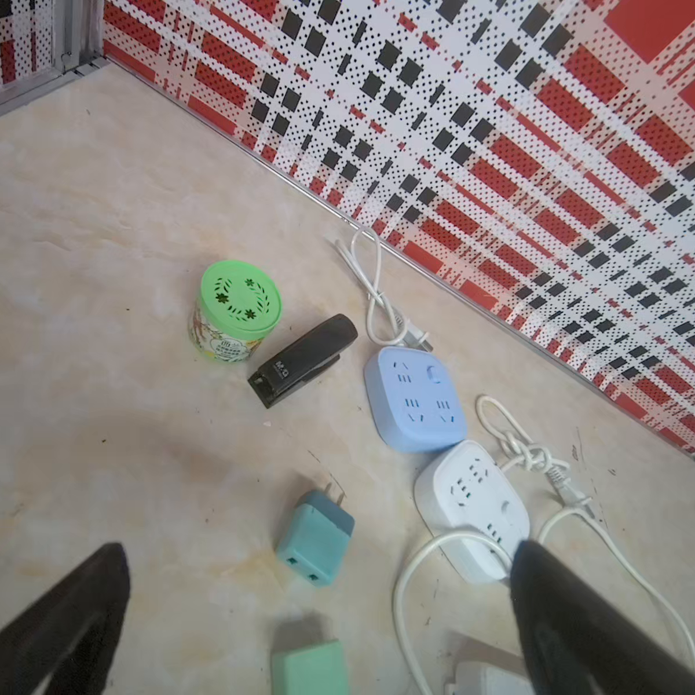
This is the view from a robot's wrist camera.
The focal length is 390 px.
Are both of these false from the camera's view: 'the long white power strip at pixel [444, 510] is right of the gripper' and 'the gripper is left of the long white power strip'? -> no
If you edit the photo so the long white power strip and the blue socket block at pixel [317, 539] trade places, would the long white power strip then be on the left or right of the blue socket block at pixel [317, 539]? -> left
